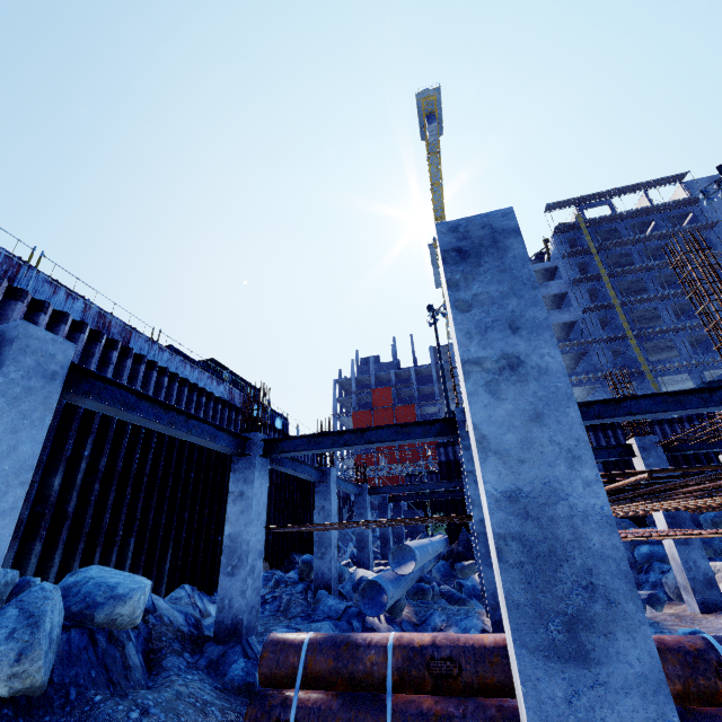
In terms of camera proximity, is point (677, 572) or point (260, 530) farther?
point (677, 572)

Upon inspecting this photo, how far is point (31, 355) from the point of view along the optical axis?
12.8ft

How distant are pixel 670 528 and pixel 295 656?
10.1 m

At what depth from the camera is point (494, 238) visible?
275 centimetres

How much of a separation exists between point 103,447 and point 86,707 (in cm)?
675

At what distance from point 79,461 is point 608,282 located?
47.3m

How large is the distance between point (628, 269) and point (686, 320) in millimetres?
7878

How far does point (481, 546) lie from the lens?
6.21 metres

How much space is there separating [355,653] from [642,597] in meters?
10.6

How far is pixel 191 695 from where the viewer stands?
195 inches

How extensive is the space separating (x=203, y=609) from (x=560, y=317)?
44.3 meters

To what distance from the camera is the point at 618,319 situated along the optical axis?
4012cm

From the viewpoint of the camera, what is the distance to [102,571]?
5.87 meters

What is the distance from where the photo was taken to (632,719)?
154 centimetres

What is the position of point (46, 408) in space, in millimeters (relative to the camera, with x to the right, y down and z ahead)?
(-3466, 529, 3982)

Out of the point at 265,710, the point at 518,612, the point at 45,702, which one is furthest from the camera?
the point at 265,710

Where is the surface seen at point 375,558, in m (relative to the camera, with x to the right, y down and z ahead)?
(0.87, 12.19, 22.22)

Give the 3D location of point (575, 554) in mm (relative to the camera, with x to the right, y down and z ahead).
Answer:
(1087, 979, 1826)

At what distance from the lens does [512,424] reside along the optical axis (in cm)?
216

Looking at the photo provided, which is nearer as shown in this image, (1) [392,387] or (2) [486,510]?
(2) [486,510]

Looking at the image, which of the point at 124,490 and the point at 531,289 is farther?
the point at 124,490

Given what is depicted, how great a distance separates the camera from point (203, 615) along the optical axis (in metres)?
8.41

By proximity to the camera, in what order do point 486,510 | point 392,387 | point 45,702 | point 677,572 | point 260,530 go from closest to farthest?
point 486,510
point 45,702
point 260,530
point 677,572
point 392,387
